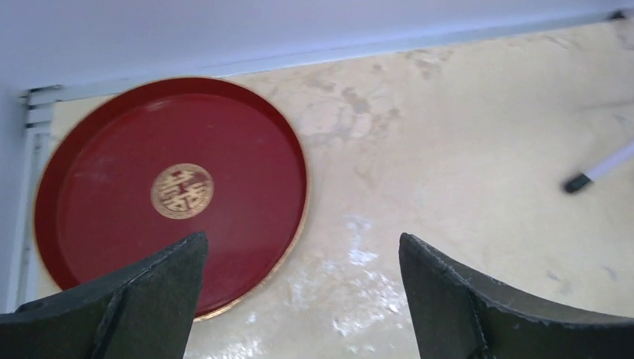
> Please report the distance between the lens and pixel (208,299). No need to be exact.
35 cm
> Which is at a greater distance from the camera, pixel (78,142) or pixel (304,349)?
pixel (78,142)
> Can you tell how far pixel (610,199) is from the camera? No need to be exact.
42 cm
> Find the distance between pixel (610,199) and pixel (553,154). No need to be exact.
9 cm
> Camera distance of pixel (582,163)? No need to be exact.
44 cm
